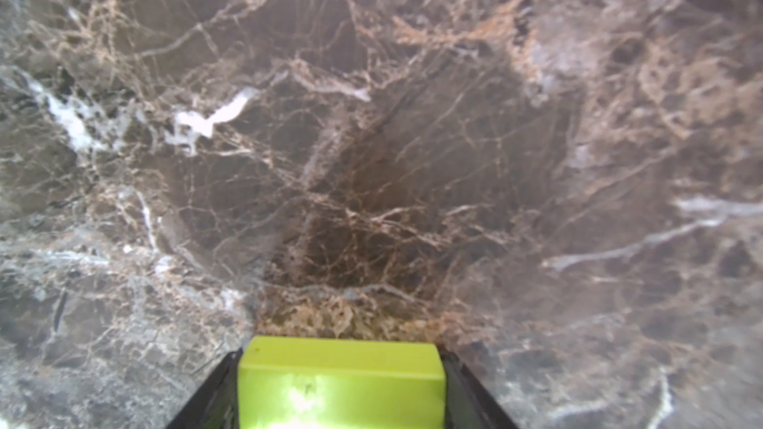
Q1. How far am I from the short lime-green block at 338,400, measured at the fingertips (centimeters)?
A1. 1.4

